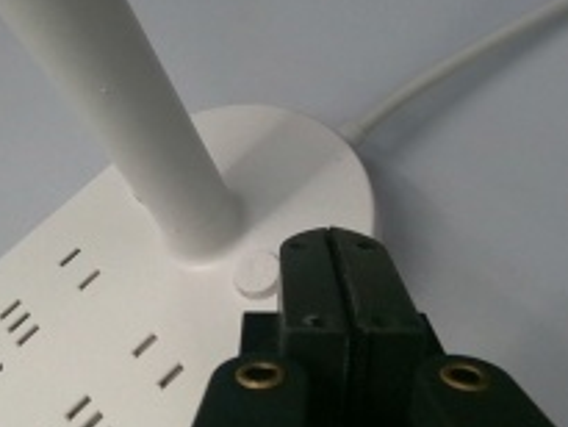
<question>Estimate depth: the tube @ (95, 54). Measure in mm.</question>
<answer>Its depth is about 116 mm.</answer>
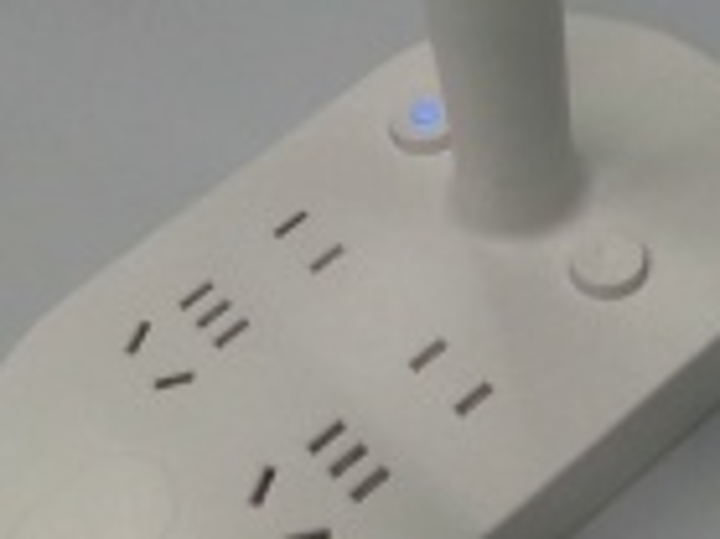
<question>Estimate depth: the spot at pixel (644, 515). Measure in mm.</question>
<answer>Its depth is about 212 mm.</answer>
